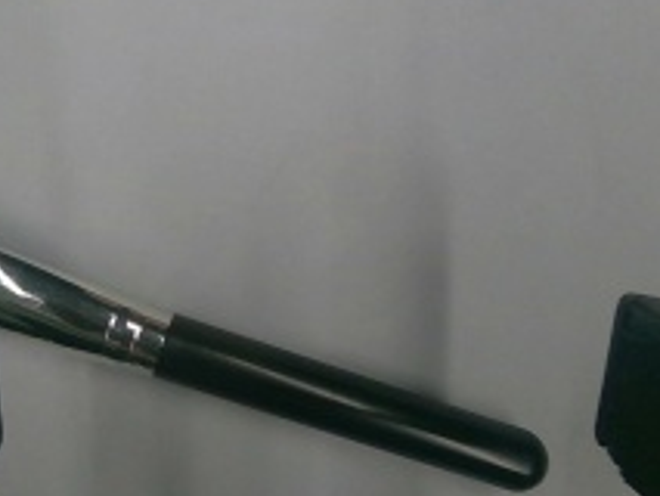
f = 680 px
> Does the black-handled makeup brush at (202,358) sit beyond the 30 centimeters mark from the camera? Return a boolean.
False
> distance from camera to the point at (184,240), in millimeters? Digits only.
123
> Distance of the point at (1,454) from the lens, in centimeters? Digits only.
12.1
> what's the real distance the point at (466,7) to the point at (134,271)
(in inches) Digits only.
3.0
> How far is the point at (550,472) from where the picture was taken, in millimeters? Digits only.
140
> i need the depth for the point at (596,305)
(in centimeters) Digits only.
13.8
